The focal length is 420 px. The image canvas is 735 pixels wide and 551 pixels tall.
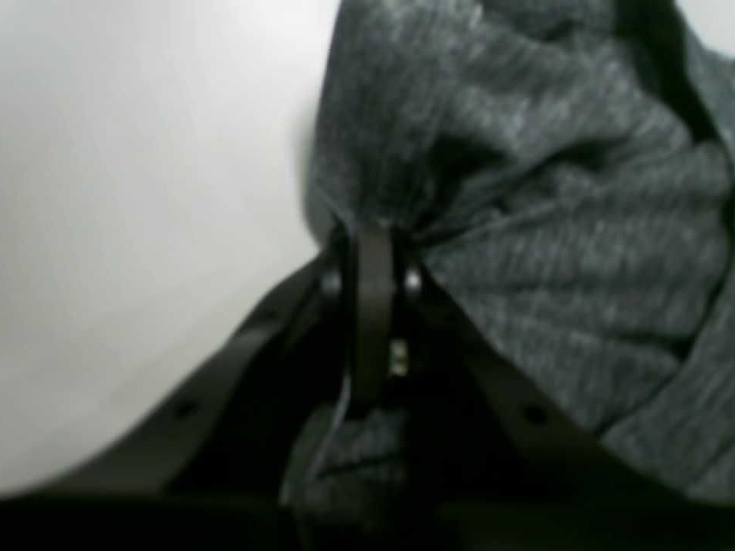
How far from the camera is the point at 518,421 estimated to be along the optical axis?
2.42 inches

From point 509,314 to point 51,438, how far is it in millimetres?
129

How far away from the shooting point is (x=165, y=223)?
0.107 meters

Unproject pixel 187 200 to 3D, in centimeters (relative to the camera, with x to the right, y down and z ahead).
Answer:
(-4.7, -1.9, 10.7)

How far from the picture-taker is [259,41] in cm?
10.6

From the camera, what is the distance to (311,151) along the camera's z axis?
0.369 ft

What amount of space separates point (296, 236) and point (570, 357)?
0.288 ft

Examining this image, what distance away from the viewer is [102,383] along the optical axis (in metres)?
0.108

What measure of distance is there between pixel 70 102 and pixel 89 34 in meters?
0.017

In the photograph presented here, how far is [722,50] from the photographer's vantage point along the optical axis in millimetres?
138

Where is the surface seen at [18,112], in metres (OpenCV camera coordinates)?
(-0.082, -0.039, 0.096)

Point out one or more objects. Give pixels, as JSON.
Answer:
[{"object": "t-shirt", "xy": [550, 230]}]

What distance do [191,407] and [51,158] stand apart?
79 mm

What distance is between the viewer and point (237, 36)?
0.105 meters

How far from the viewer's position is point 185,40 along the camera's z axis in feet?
0.336
